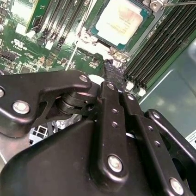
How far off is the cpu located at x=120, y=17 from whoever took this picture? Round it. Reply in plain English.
20 cm or so.
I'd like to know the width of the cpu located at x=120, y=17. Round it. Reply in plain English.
Approximately 5 cm.
